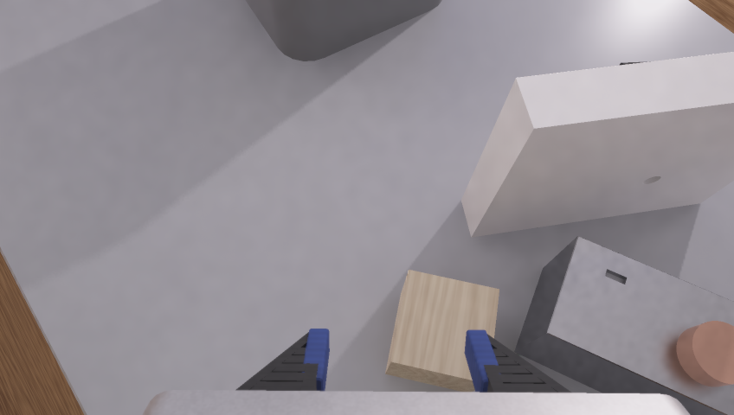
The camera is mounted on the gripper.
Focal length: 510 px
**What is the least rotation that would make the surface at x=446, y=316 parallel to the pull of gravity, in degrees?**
About 90 deg

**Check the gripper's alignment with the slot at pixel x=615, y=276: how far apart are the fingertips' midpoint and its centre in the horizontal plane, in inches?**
About 6 inches

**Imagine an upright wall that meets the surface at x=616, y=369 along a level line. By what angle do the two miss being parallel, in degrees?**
About 2 deg

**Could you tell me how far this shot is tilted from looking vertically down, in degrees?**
About 25 deg

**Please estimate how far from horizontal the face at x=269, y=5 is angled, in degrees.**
About 90 deg

